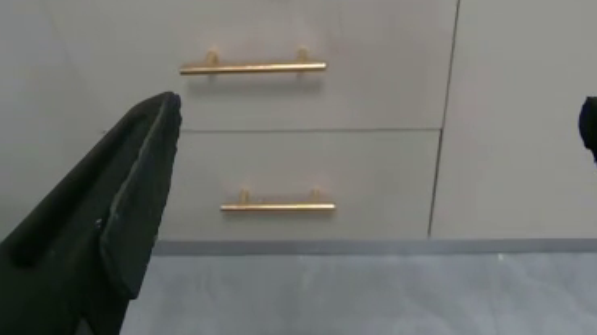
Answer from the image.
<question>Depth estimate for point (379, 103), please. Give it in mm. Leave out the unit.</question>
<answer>590</answer>
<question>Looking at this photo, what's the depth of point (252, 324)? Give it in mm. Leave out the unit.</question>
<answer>779</answer>
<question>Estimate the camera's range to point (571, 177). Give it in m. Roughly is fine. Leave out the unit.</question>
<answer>0.66</answer>
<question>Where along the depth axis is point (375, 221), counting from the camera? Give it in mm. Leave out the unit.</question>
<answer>761</answer>
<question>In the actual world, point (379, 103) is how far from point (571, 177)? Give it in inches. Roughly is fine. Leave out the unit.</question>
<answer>11</answer>
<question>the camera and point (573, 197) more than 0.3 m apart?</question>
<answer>yep</answer>
